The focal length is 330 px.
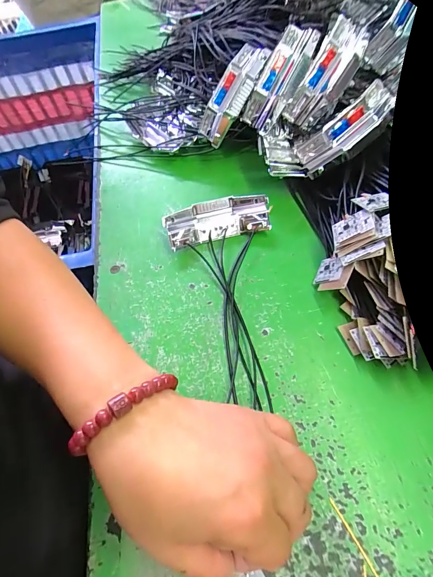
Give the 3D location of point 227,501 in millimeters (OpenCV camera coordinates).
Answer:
(5, 96, 148)

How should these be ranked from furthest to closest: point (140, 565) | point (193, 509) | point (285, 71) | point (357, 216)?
point (285, 71) > point (357, 216) > point (140, 565) > point (193, 509)

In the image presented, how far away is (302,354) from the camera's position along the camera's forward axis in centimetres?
25.6

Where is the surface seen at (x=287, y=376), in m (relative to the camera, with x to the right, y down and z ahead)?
(0.053, 0.066, 0.248)

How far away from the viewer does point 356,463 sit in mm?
215

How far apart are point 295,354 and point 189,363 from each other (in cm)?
8.4

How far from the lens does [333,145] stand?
298 mm

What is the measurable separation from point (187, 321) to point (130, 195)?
0.172 metres

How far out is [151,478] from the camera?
0.491ft

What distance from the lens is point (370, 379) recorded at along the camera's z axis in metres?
0.242

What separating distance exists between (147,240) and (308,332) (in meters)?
0.177

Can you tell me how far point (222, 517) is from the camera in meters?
0.147

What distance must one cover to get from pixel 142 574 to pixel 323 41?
16.89 inches

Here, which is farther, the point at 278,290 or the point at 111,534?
the point at 278,290

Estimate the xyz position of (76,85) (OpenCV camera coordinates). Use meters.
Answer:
(-0.324, -0.471, 0.765)

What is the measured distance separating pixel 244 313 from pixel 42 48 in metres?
0.763

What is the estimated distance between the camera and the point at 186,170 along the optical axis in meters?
0.380

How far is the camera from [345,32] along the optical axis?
29.4cm

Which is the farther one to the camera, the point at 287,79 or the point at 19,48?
the point at 19,48

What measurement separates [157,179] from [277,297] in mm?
198

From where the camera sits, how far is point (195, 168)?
14.97 inches

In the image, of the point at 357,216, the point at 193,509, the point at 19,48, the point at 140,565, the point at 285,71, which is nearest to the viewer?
the point at 193,509

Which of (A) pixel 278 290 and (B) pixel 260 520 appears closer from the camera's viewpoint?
(B) pixel 260 520
